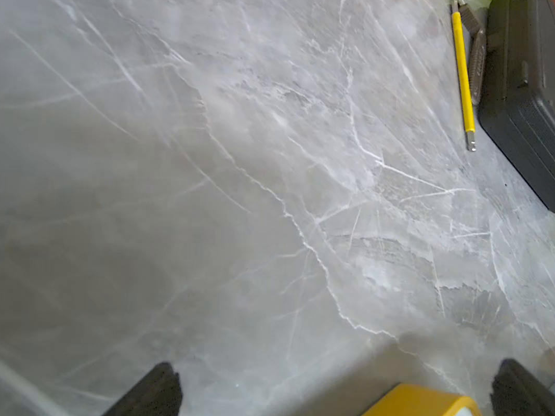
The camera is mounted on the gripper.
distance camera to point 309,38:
22.9cm.
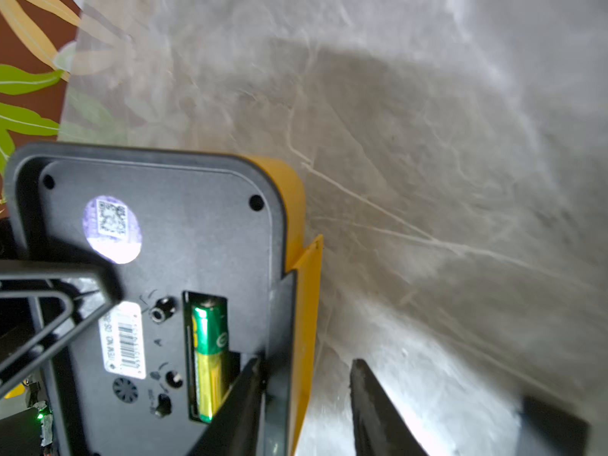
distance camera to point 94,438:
11.7cm.
